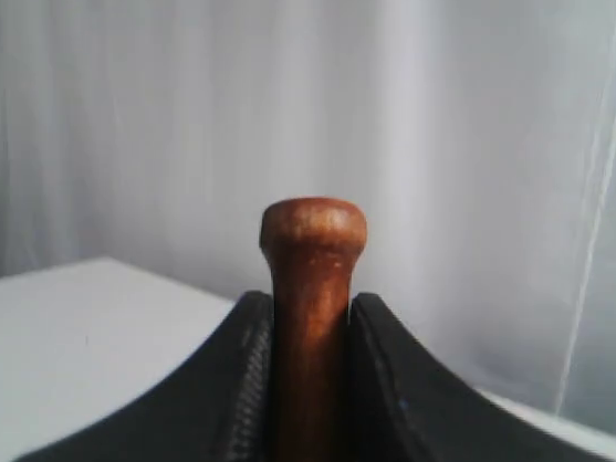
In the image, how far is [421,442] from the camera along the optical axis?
0.206ft

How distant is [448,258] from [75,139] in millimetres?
844

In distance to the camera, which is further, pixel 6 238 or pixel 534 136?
pixel 6 238

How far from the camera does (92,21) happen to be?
1013 millimetres

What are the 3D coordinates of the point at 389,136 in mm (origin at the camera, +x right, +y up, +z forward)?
(99, 114, 653)

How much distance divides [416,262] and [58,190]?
90.7 centimetres

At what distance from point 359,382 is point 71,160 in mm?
1212

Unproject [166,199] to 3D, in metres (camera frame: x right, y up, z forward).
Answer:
(-0.248, 0.055, 0.952)

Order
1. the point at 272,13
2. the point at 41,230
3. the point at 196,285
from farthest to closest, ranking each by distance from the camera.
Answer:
1. the point at 41,230
2. the point at 196,285
3. the point at 272,13

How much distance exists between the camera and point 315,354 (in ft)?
0.34

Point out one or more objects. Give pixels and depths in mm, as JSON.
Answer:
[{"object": "grey curtain", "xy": [171, 109], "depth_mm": 898}]

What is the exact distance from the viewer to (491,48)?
0.57 metres

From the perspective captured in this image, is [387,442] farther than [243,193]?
No

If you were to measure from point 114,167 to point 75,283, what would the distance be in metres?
0.27

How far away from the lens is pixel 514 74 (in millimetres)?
565

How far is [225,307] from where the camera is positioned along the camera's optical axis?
78.0cm

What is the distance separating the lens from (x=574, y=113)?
1.776ft

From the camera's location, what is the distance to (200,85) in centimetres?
84.1
